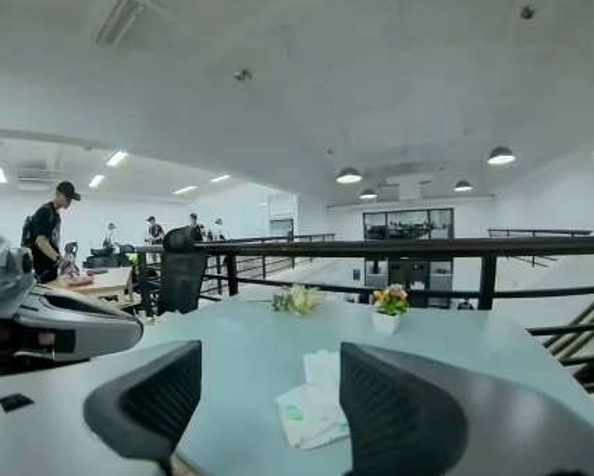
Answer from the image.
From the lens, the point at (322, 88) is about 302 centimetres away.
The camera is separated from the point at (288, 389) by 36 centimetres.
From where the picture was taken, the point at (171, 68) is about 201 centimetres away.
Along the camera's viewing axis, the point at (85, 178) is 373 centimetres out.
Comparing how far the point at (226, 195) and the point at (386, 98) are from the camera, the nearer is the point at (386, 98).
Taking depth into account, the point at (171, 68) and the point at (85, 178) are 424 centimetres apart.
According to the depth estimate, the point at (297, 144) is 456 centimetres from the camera.
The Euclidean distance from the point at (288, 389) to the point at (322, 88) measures 382 centimetres.
